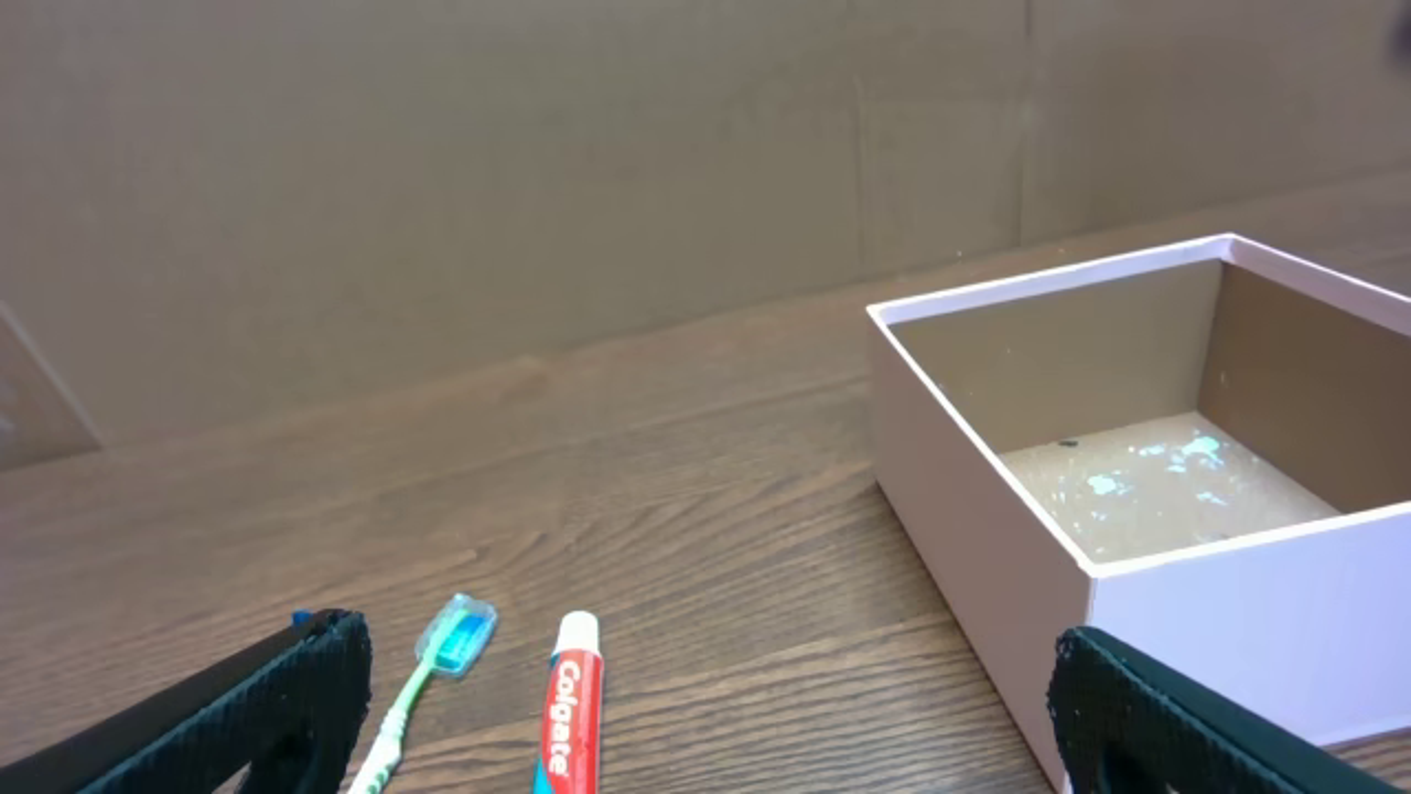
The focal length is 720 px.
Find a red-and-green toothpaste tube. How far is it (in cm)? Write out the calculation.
Pixel: (569, 746)
Endpoints: (547, 701), (600, 706)
Span in the image = √((600 − 547)² + (706 − 701)²) = 53 px
True span ≈ 2.0 cm
Depth = focal length × true span ÷ span in the image = 720 × 2.0 ÷ 53 = 27.2 cm
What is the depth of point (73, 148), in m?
0.482
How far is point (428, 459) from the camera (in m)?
0.490
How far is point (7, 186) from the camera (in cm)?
48.8
